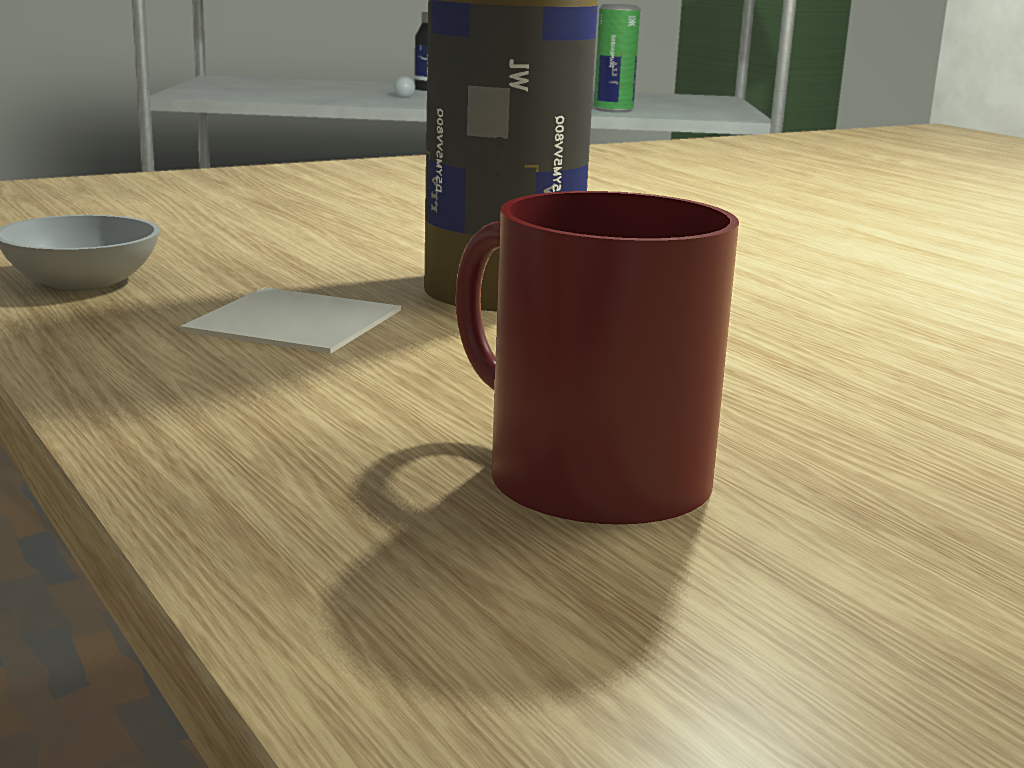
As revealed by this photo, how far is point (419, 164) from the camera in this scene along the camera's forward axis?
1086mm

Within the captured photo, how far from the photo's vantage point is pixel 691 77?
6.826 feet

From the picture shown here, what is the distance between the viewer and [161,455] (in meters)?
0.468

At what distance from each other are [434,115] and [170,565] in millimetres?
337

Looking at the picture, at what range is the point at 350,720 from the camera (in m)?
0.315

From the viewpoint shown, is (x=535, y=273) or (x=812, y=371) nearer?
(x=535, y=273)

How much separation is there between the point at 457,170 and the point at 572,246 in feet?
0.863

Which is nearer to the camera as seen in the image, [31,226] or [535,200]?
[535,200]

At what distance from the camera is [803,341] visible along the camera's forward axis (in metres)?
0.635

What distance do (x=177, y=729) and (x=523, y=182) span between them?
4.122 ft

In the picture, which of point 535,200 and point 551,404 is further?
point 535,200

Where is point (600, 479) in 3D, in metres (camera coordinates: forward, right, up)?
(0.421, 0.030, -0.032)

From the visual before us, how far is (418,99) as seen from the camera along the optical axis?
170.2 centimetres

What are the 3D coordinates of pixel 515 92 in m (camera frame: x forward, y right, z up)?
(0.628, 0.002, 0.145)

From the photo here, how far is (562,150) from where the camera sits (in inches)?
25.48

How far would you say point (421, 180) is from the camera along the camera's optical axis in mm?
1015

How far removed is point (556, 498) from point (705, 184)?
0.668m
